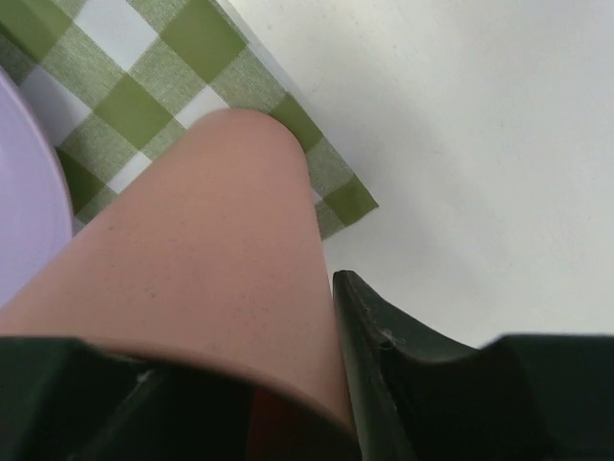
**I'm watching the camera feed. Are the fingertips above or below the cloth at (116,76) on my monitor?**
Below.

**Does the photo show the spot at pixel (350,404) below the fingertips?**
Yes.

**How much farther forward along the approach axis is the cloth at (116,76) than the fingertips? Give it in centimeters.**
6.6 centimeters.

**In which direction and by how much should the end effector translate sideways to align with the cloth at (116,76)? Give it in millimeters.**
76 millimeters left.

